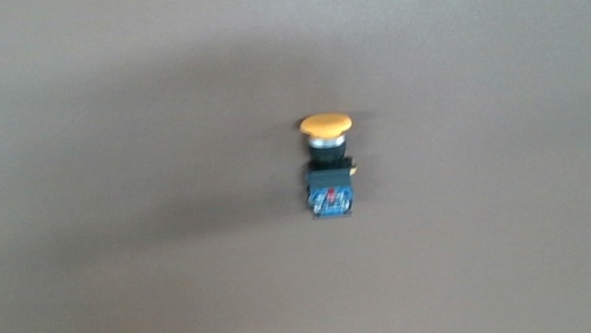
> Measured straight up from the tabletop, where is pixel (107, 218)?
Pixel (107, 218) is 0.0 centimeters above the tabletop.
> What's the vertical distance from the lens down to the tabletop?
The lens's height over the tabletop is 37.0 centimeters.
